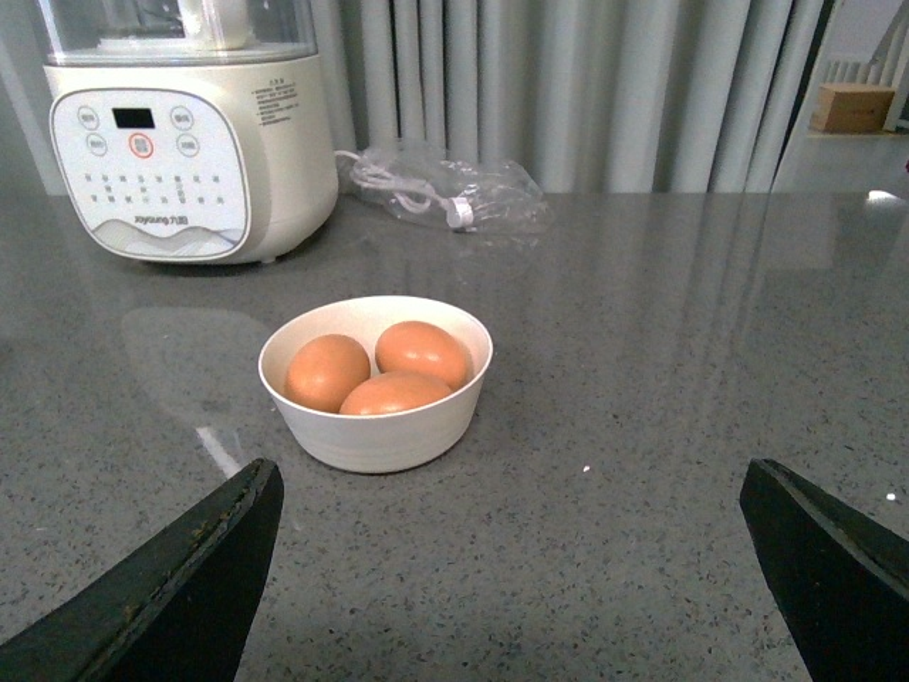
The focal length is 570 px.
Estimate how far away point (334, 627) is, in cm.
20.8
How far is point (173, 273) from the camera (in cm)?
49.6
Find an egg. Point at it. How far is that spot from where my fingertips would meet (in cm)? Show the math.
Where the fingertips would meet: at (500, 475), depth ≈ 10.0 cm
Egg: at (412, 347), depth ≈ 30.0 cm
Forward = object depth - fingertip depth = 30.0 - 10.0 = 20.0 cm
Right of the fingertips ≈ -3.1 cm
Down from the fingertips ≈ -2.3 cm
Total distance = √(forward² + right² + down²) = √(20.0² + (-3.1)² + (-2.3)²) = 20.4 cm
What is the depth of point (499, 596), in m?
0.218
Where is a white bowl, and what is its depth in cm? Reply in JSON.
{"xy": [379, 444], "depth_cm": 25.3}
